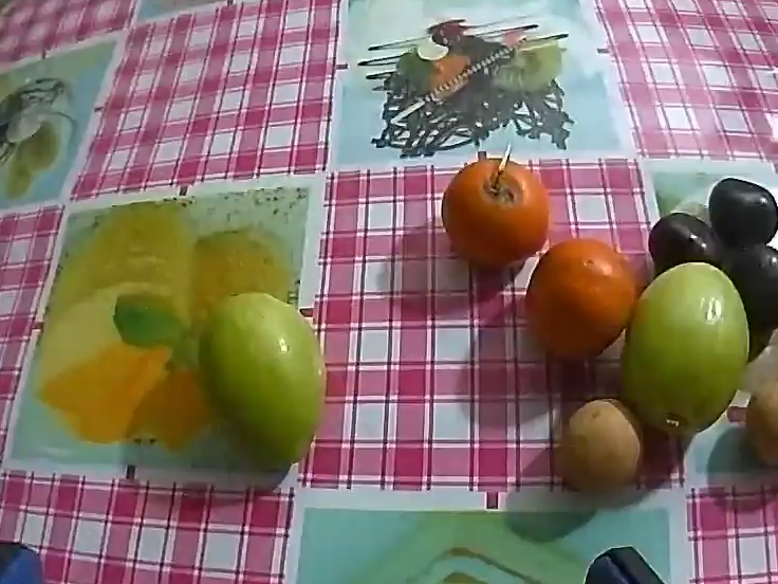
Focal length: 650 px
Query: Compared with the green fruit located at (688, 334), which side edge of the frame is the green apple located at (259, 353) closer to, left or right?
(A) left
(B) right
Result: (A)
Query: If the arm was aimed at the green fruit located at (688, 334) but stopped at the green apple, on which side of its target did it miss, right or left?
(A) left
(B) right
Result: (A)
